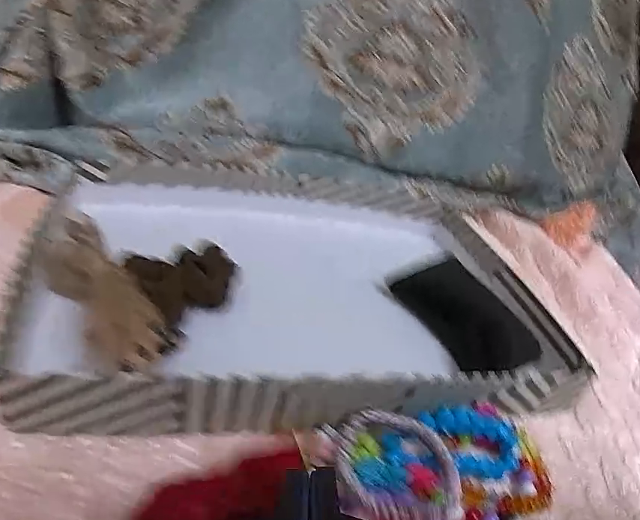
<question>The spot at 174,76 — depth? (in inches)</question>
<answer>Roughly 17.3 in.</answer>
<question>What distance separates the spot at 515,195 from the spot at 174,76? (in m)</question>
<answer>Roughly 0.421 m in a straight line.</answer>
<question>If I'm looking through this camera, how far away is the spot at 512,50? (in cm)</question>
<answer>It's about 48.4 cm away.</answer>
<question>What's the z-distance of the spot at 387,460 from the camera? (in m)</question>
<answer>That's 0.177 m.</answer>
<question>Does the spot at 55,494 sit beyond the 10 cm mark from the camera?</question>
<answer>Yep</answer>
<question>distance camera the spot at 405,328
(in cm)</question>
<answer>The spot at 405,328 sits about 29.5 cm away.</answer>
